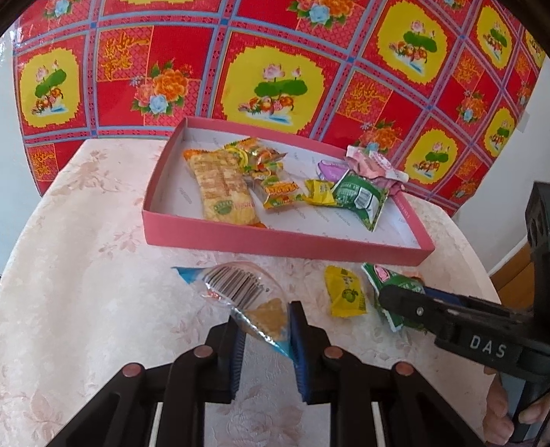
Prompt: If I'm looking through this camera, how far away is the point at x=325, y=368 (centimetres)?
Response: 7.0 centimetres

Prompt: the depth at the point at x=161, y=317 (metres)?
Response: 0.120 metres

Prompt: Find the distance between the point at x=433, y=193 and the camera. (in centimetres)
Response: 40.6 centimetres

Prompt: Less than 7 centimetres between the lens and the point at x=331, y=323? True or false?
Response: False

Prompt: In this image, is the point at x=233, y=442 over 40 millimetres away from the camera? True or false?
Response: True

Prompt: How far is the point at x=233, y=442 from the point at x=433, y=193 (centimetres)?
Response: 51.1 centimetres

